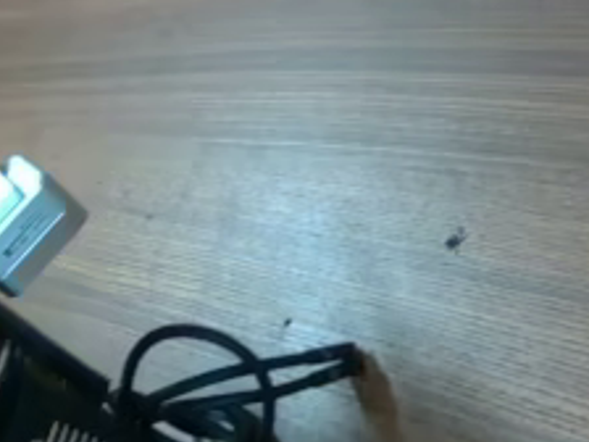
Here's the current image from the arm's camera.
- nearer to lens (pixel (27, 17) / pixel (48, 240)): pixel (48, 240)
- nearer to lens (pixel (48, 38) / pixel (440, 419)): pixel (440, 419)
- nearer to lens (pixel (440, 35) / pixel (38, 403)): pixel (38, 403)
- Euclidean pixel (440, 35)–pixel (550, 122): 0.08 metres
